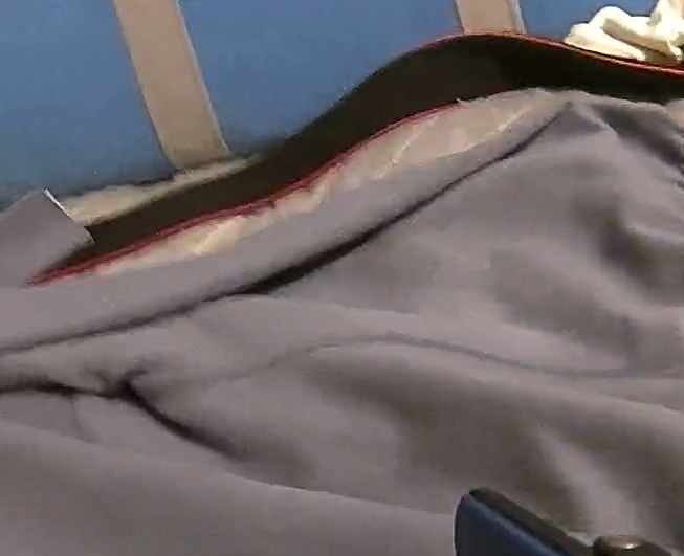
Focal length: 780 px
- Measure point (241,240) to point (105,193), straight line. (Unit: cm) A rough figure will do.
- 18 centimeters
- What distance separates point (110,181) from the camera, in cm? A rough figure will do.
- 54 centimeters
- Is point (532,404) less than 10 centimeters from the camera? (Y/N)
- N
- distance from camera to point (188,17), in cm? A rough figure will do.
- 49 centimeters
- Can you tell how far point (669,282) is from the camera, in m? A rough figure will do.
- 0.29 meters
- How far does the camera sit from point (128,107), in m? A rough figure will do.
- 0.51 meters
